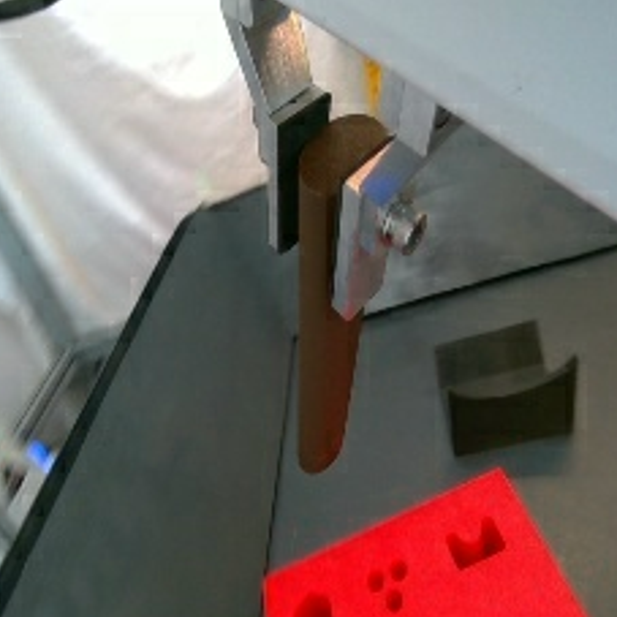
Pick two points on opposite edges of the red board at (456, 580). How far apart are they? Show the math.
Real size ≈ 23.8 cm
Opposite edges: (267, 580), (563, 580)
Apparent size = 563 - 267 = 296 px
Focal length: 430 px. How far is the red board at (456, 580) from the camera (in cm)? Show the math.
Distance = focal length · real size / apparent size = 430 · 23.8 / 296 = 34.6 cm
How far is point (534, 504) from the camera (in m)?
0.404
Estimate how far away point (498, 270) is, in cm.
61.1
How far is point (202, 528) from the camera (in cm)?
43.1
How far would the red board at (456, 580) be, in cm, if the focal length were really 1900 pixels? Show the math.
Distance = focal length · real size / apparent size = 1900 · 23.8 / 296 = 152.8 cm
